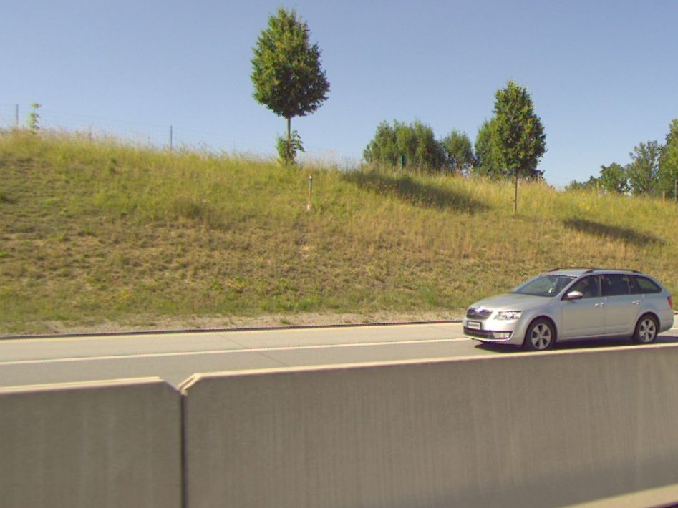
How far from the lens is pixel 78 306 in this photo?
17.7m

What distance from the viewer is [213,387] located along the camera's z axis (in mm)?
8782

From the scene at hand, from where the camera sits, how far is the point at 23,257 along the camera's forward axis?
1953cm

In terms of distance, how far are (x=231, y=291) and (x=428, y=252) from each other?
7.39 metres

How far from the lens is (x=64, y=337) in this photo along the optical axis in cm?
1374

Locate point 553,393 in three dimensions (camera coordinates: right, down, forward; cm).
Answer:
(128, 80, 407)

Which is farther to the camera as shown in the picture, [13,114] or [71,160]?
[13,114]

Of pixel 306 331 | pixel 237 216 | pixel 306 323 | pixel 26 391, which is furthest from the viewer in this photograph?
pixel 237 216

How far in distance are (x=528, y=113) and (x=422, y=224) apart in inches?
288

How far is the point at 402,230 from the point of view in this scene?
83.0ft

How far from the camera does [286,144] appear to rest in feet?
97.7

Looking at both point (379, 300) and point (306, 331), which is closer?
point (306, 331)

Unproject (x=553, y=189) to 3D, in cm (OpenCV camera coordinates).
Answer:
(1114, -325, 3544)

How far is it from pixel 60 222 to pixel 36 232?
0.79m

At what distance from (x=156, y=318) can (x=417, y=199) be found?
14.5 meters

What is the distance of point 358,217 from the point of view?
25684mm

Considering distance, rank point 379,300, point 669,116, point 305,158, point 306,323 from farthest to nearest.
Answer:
1. point 669,116
2. point 305,158
3. point 379,300
4. point 306,323

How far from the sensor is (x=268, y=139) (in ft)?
99.7

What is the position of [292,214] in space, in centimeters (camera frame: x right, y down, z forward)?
(-153, -131, 2475)

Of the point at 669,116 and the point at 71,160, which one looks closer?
the point at 71,160

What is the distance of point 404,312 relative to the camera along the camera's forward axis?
1907cm

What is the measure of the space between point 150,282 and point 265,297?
2962mm

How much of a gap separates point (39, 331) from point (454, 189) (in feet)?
64.8
